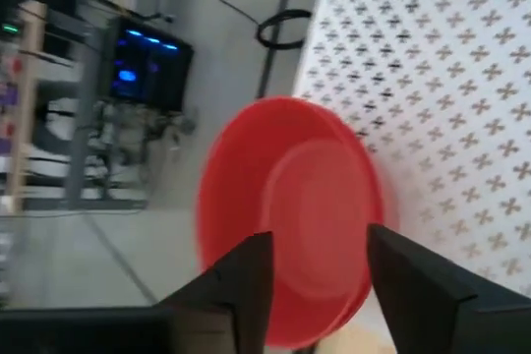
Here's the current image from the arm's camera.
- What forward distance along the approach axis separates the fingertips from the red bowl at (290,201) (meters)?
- 0.081 m in the pointing direction.
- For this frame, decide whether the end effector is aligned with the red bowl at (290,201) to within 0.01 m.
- No.
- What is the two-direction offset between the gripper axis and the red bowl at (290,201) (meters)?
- Go 0.009 m to the left and 0.022 m down.
